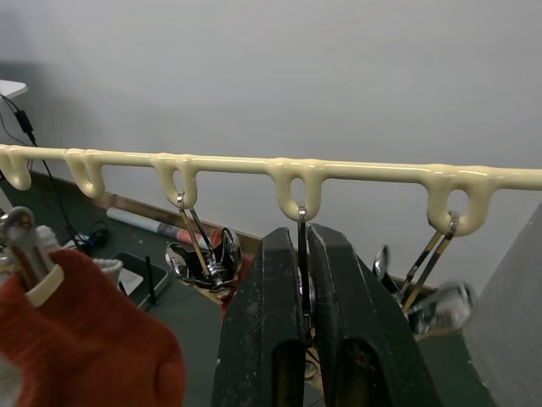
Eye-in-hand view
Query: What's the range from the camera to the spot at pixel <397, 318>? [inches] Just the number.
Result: 2.5
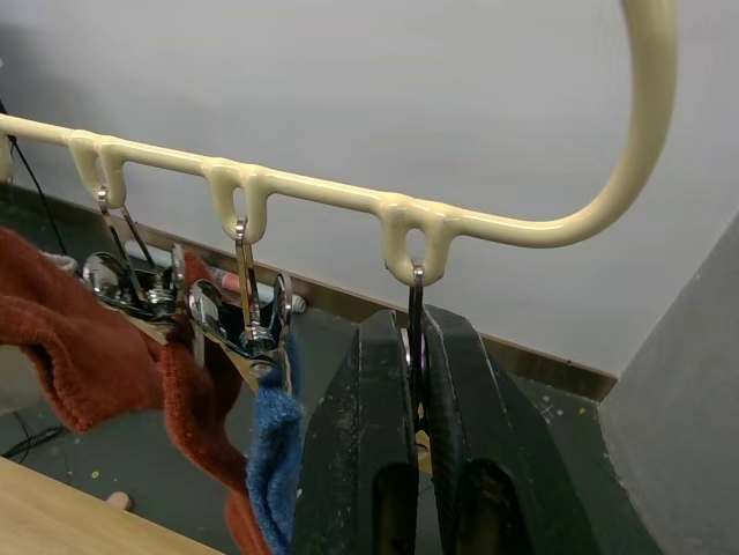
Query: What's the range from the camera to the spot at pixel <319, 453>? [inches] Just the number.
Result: 2.5
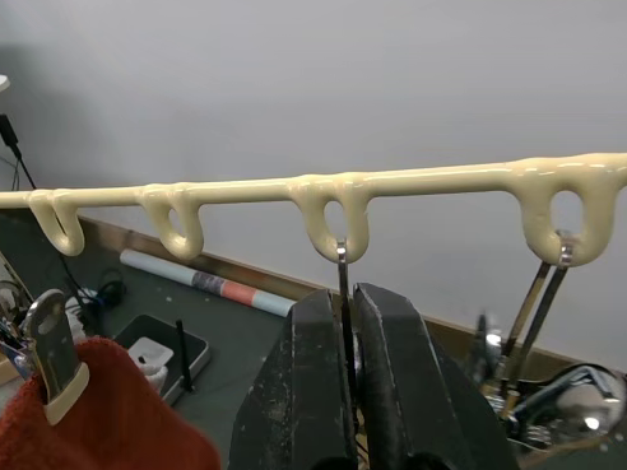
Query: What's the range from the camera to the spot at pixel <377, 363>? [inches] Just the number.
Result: 2.9
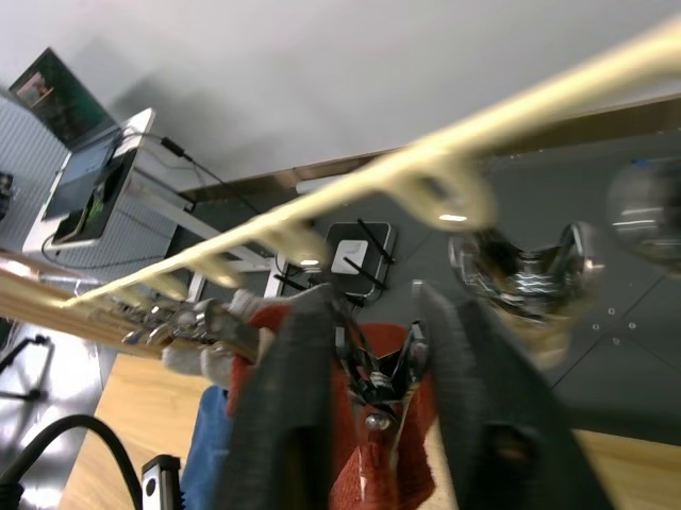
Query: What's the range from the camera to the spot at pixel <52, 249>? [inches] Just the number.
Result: 41.1
